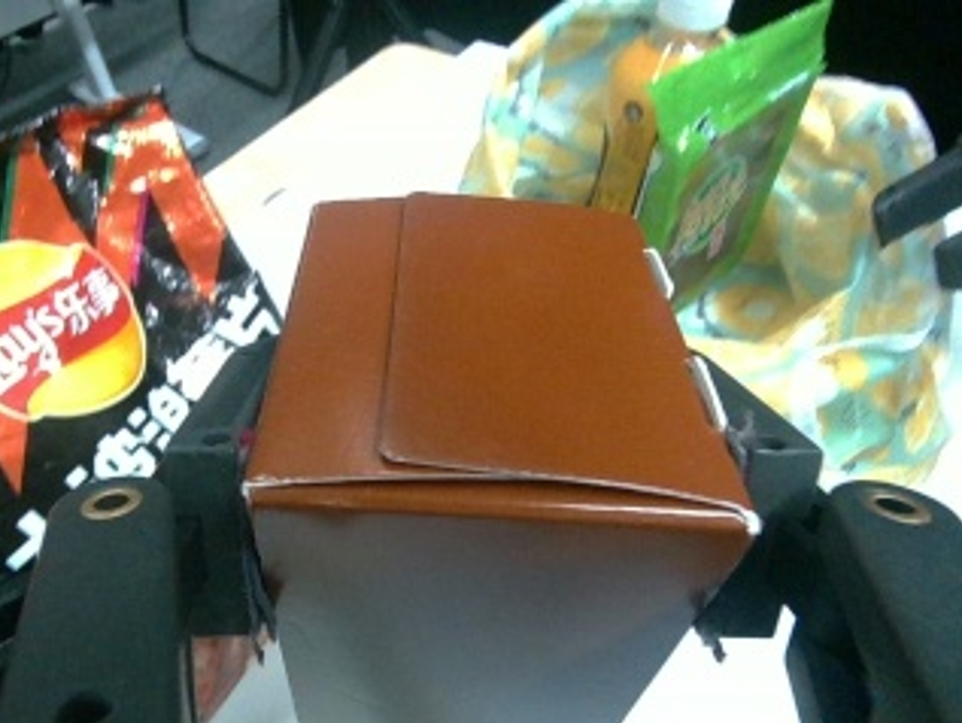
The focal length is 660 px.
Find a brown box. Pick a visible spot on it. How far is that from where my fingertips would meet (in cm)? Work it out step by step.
Where the fingertips would meet: pixel (460, 403), depth ≈ 11.2 cm
Brown box: pixel (502, 502), depth ≈ 6.7 cm
Ahead = object depth - fingertip depth = 6.7 - 11.2 = -4.5 cm
Right of the fingertips ≈ 0.0 cm
Down from the fingertips ≈ 0.7 cm
Distance = √(ahead² + right² + down²) = √((-4.5)² + 0.0² + 0.7²) = 4.6 cm
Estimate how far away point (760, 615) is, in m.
0.083
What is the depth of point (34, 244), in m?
0.196
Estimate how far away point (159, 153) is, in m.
0.217
